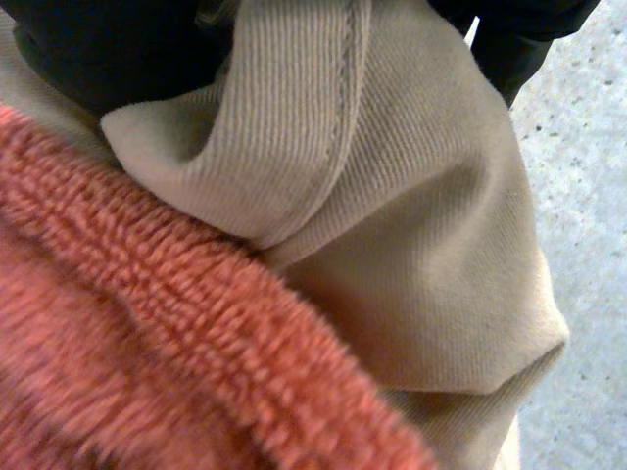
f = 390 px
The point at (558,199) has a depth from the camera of 0.477 m.
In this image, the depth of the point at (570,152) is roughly 0.485 m.
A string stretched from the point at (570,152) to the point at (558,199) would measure 0.064 m.
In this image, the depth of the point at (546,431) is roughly 0.436 m.
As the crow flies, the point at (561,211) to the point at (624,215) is 0.072 m.
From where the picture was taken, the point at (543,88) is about 0.503 m away.
